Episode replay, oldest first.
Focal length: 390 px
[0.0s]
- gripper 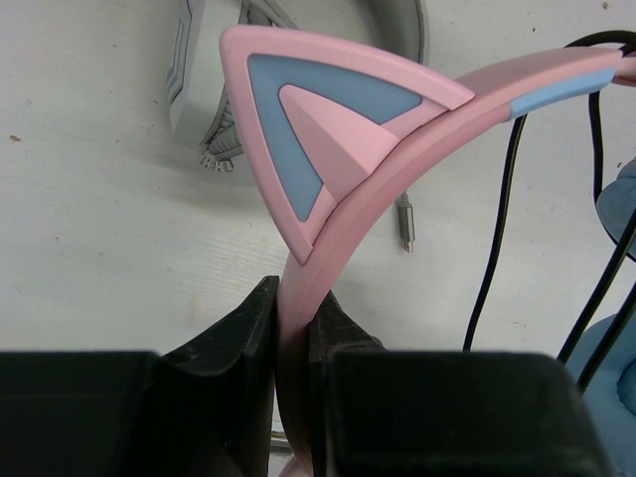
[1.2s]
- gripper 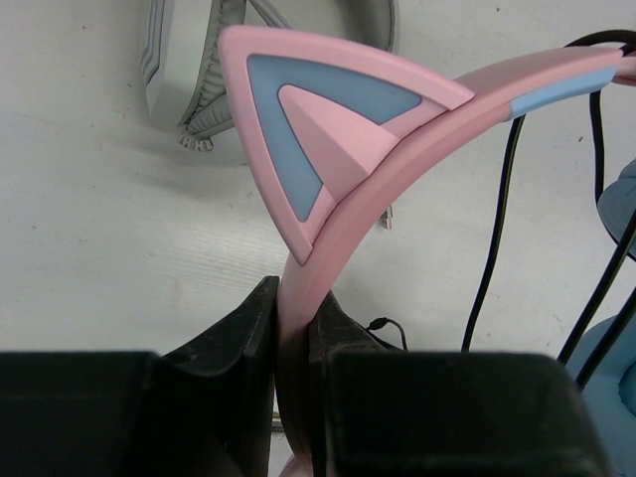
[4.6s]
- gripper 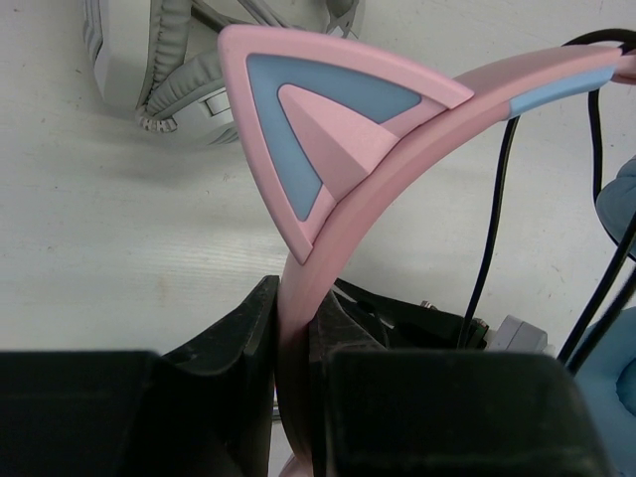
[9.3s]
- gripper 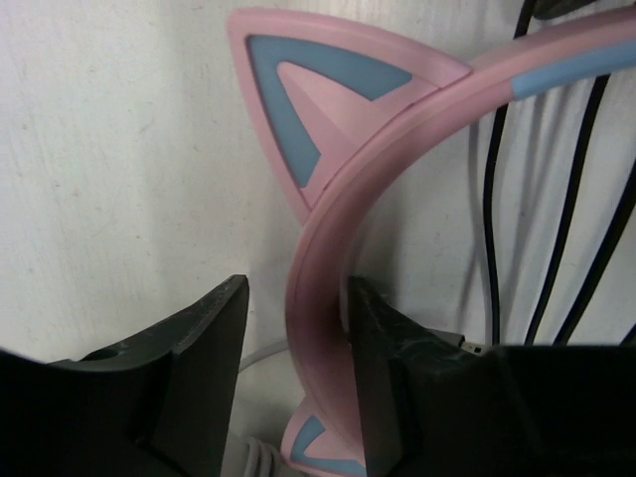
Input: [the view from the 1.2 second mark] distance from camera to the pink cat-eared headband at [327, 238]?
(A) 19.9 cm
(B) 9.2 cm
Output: (B) 9.2 cm
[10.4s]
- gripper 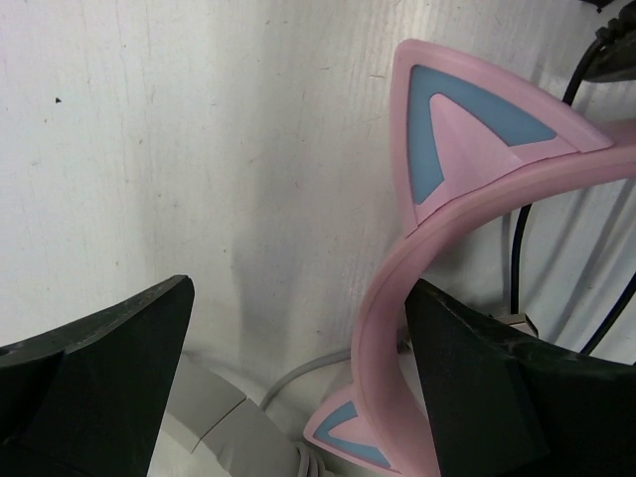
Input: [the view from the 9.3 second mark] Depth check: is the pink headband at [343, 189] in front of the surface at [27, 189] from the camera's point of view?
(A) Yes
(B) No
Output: (A) Yes
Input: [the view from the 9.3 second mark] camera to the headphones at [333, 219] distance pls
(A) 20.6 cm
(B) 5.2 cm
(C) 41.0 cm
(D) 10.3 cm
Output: (D) 10.3 cm
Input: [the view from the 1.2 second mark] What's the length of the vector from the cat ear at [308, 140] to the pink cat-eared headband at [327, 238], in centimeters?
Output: 2.3 cm
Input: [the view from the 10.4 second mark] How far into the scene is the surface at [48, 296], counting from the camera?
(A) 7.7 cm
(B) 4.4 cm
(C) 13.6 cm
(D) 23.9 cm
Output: (D) 23.9 cm
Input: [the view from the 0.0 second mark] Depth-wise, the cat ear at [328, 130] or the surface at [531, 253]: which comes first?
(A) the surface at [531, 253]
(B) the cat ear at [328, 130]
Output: (B) the cat ear at [328, 130]
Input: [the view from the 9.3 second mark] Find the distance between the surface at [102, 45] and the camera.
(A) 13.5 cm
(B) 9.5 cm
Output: (A) 13.5 cm
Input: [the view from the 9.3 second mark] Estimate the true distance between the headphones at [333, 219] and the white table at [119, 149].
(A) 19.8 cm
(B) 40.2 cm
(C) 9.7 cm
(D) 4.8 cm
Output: (C) 9.7 cm
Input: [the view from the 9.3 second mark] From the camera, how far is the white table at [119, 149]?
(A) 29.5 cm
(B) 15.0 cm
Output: (B) 15.0 cm
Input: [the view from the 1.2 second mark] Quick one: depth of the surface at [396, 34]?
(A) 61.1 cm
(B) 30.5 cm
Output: (B) 30.5 cm
